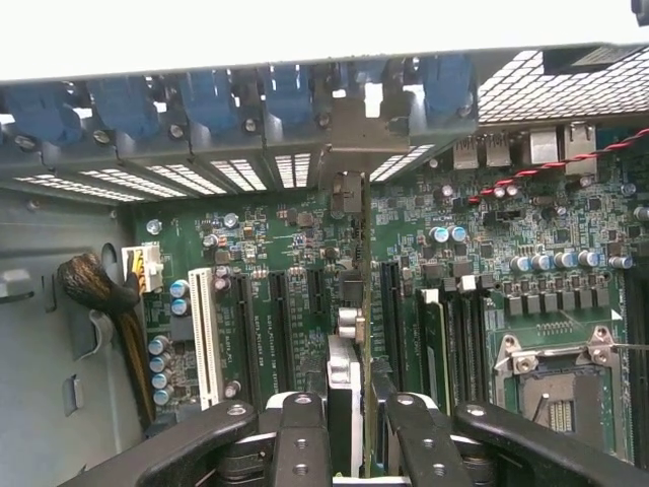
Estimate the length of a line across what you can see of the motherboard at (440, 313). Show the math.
True size ≈ 27.4 cm
Endpoints: (147, 328), (625, 304)
Size in pixels = √((625 - 147)² + (328 - 304)²) = 479 px
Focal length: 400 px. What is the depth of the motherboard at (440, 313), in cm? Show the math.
Depth = focal length × true size / size in pixels = 400 × 27.4 / 479 = 22.9 cm
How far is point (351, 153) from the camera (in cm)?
11.8
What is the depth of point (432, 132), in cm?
11.5
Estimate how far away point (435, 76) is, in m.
0.099
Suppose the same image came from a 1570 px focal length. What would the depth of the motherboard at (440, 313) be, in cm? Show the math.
Depth = focal length × true size / size in pixels = 1570 × 27.4 / 479 = 89.8 cm
